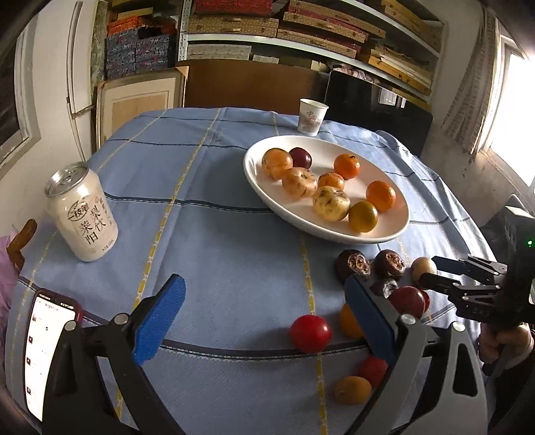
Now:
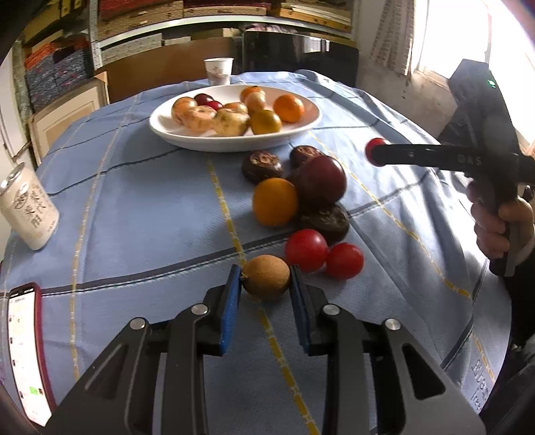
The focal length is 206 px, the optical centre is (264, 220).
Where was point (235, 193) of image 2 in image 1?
[323, 290]
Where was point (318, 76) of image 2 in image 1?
[399, 145]
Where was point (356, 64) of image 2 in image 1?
[427, 130]
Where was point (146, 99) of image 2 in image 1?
[230, 118]
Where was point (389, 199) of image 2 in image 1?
[438, 316]
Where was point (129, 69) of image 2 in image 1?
[212, 72]
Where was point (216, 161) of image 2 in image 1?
[308, 242]
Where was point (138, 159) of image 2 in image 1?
[223, 203]
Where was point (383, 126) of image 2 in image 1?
[449, 226]
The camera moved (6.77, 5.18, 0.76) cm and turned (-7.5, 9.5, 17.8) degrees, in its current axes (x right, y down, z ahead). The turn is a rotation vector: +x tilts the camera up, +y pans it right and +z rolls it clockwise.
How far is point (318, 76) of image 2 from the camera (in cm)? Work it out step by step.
Same point in image 1: (399, 145)
Lens distortion: too large to triangulate
Estimated depth ≈ 55.7 cm
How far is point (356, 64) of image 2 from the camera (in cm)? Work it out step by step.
Same point in image 1: (427, 130)
Lens distortion: too large to triangulate
Estimated depth ≈ 117.9 cm
